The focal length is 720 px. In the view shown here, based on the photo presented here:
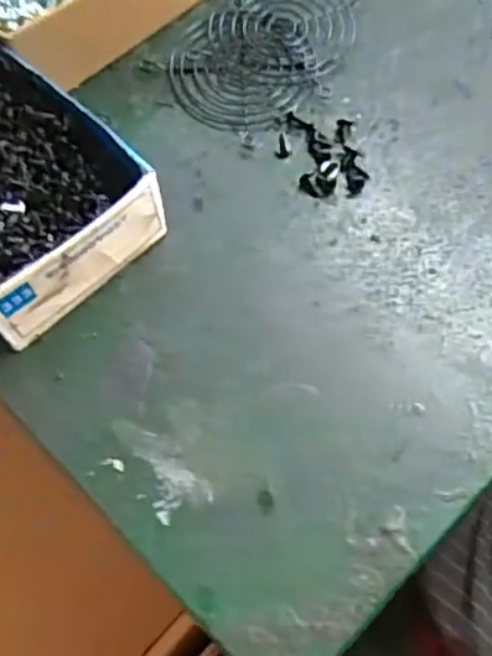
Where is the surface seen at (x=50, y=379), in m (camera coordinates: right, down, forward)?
(-0.096, 0.026, 0.360)

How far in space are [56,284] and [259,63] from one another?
0.616 feet

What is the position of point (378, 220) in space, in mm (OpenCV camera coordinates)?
(73, -58, 389)

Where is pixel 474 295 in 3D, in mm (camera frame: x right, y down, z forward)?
(120, -17, 370)

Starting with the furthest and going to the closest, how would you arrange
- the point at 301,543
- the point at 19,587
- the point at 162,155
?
1. the point at 19,587
2. the point at 162,155
3. the point at 301,543

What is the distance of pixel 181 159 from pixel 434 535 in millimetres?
241

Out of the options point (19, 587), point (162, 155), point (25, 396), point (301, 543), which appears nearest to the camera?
point (301, 543)

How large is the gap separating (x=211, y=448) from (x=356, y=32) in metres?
0.28

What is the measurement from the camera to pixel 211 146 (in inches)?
16.24

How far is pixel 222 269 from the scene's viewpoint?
385 mm

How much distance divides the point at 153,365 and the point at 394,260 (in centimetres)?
13.8

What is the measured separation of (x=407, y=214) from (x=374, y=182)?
2.7 cm

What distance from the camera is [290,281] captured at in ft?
1.25

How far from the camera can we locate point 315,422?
0.35 meters

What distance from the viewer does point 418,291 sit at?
0.37 metres

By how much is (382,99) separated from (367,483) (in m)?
0.23

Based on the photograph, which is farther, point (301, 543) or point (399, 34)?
point (399, 34)

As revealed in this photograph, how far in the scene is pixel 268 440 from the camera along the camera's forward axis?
345 millimetres

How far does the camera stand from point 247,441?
13.56 inches

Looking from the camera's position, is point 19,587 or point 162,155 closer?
point 162,155

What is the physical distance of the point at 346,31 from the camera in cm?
44.7

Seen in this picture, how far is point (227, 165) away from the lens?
16.10 inches

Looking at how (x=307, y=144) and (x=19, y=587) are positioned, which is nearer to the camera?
(x=307, y=144)
